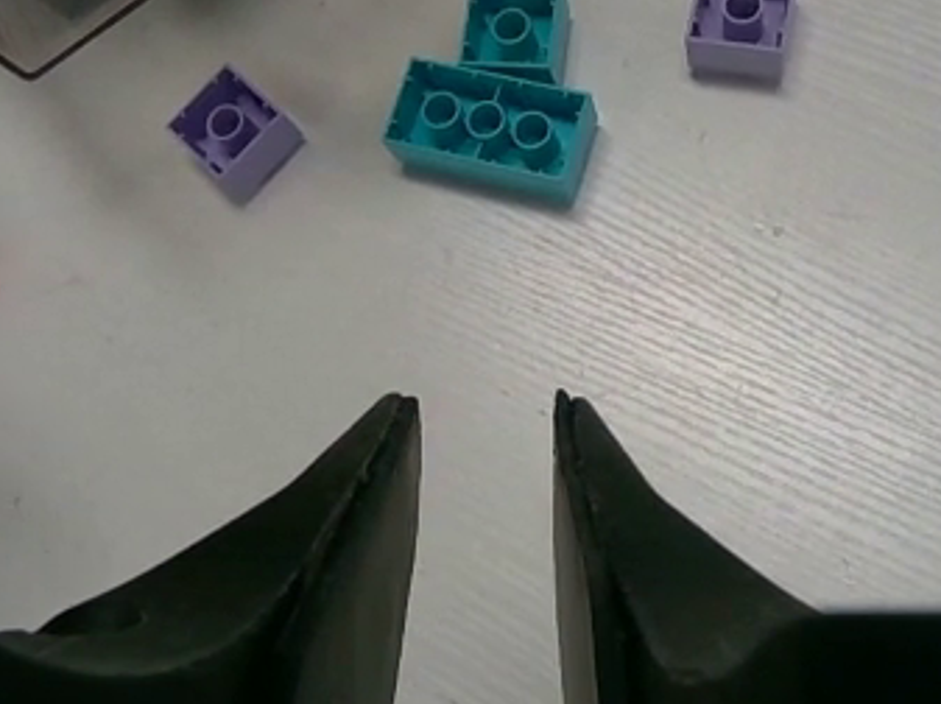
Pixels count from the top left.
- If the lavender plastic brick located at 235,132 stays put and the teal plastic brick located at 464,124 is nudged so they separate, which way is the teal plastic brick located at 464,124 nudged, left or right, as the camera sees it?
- Right.
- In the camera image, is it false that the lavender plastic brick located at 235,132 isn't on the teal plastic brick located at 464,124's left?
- Yes.
